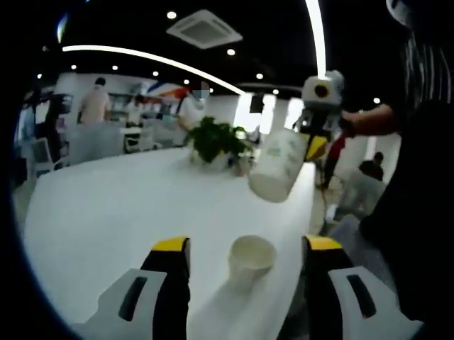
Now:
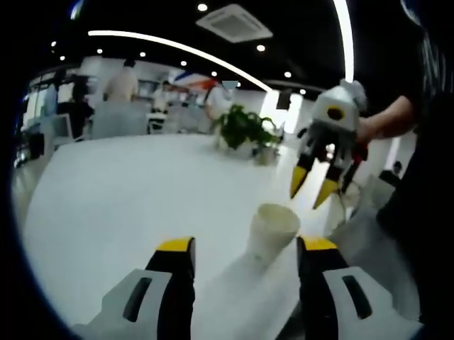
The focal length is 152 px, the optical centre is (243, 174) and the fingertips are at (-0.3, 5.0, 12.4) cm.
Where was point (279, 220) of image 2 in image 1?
[254, 255]
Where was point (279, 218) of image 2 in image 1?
[255, 253]
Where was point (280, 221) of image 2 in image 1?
[255, 256]
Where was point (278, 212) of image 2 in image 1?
[253, 245]
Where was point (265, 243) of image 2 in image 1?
[243, 276]
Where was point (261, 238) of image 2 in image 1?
[237, 272]
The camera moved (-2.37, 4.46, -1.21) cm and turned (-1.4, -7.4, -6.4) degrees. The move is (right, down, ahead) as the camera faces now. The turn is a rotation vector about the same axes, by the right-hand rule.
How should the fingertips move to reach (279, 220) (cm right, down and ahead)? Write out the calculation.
Match in image 1: (254, 255)
Lens distortion: too large to triangulate
Depth by eye ≈ 23.6 cm
Right of the camera ≈ 5.9 cm
Down from the camera ≈ 7.6 cm
From the fingertips = (right, down, depth) − fingertips = (5.9, 7.6, 23.6) − (-0.3, 5.0, 12.4) = (6.2, 2.6, 11.2) cm
Is that point where the fingertips would close? no
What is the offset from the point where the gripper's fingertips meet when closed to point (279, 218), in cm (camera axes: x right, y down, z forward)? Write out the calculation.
Match in image 1: (255, 253)
Lens distortion: too large to triangulate
Depth by eye ≈ 23.8 cm
Right of the camera ≈ 6.1 cm
Down from the camera ≈ 7.3 cm
From the fingertips = (right, down, depth) − fingertips = (6.1, 7.3, 23.8) − (-0.3, 5.0, 12.4) = (6.4, 2.3, 11.4) cm
Is that point where the fingertips would close? no
